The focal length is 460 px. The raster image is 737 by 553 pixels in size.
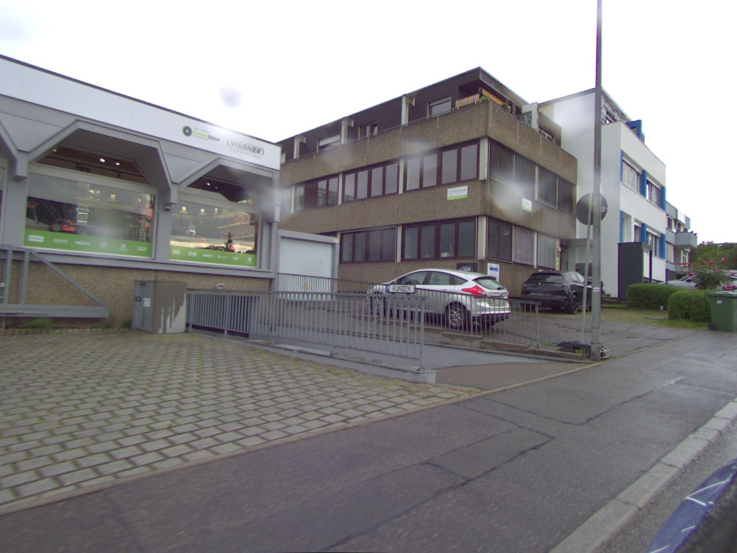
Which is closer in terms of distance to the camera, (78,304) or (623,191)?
(78,304)

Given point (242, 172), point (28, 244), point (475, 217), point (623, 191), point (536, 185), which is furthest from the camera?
point (623, 191)

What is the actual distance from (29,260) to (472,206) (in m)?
15.7

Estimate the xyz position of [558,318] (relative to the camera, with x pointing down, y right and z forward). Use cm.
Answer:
(130, 618, 1551)

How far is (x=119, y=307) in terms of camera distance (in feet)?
39.2

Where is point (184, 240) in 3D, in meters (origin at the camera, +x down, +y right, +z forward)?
(-1.06, -5.60, 13.53)

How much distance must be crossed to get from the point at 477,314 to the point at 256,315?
17.9 ft

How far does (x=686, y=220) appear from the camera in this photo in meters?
54.0

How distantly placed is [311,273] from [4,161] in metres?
9.67

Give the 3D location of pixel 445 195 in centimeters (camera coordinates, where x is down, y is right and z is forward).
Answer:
(-347, 339, 2061)

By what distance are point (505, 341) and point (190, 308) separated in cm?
755

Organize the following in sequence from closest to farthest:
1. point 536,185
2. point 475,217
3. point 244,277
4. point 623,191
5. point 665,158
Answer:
point 244,277
point 475,217
point 536,185
point 623,191
point 665,158

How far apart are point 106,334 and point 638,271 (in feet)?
81.7

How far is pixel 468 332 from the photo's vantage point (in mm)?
10430

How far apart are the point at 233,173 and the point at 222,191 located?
4.16m

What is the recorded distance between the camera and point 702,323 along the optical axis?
14.6 metres

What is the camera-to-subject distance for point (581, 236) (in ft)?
81.6

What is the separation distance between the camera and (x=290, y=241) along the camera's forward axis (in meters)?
16.2

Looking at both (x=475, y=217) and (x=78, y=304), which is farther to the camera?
(x=475, y=217)

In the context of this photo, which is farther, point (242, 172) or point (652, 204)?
point (652, 204)

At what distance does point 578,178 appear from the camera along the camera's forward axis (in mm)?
26737

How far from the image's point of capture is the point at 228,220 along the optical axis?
17.4 metres

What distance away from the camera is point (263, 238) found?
1537cm
